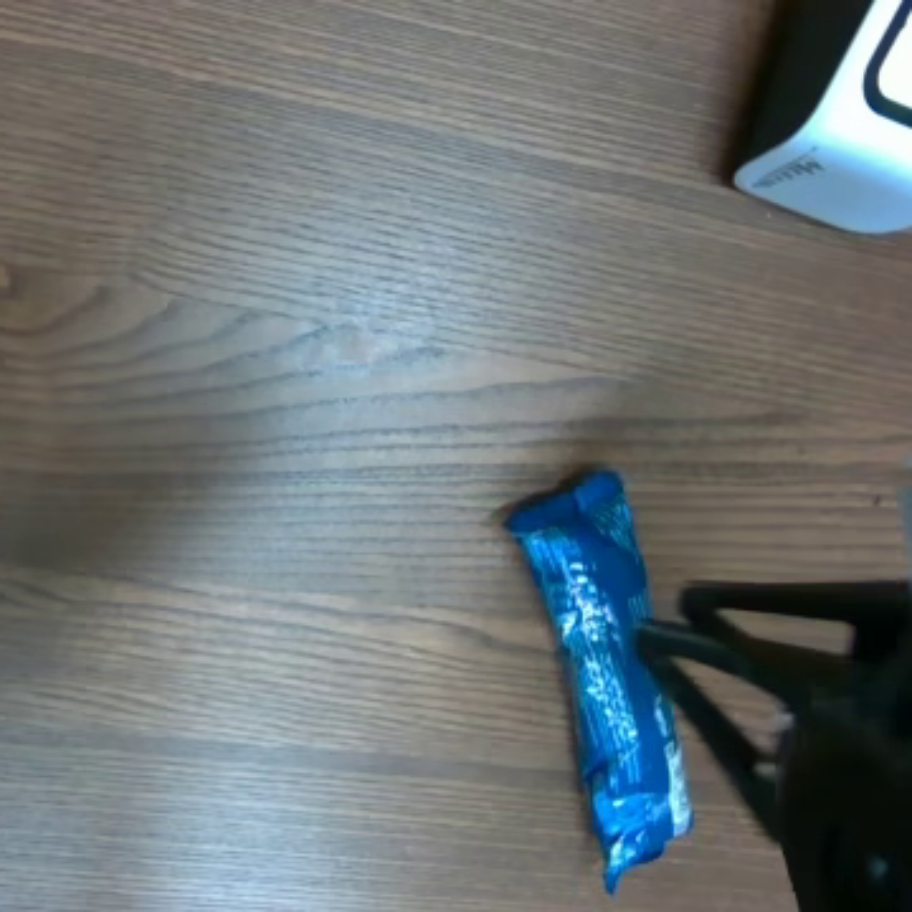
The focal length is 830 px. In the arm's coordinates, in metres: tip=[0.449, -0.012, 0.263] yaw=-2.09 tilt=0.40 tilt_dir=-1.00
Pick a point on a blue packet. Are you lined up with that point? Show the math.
Blue packet: pixel (568, 528)
Going straight down, the gripper lands at: (213, 473)
Offset right in the image ~ 0.156 m
Offset up in the image ~ -0.024 m
Image right, in the arm's axes = (cos(yaw), sin(yaw)) = (cos(-2.09), sin(-2.09)) = (-0.496, -0.868)
Image up, in the arm's axes = (-sin(yaw), cos(yaw)) = (0.868, -0.496)
Move = offset right * image right + offset up * image up = 0.156 * (-0.496, -0.868) + (-0.024) * (0.868, -0.496) = (-0.098, -0.124) m
Target = tip + move = (0.449, -0.012) + (-0.098, -0.124) = (0.351, -0.136) m
Length of the move = sqrt((-0.098)**2 + (-0.124)**2) = 0.158 m
Lined up (within 0.02 m)? 0.158 >= 0.02, so no
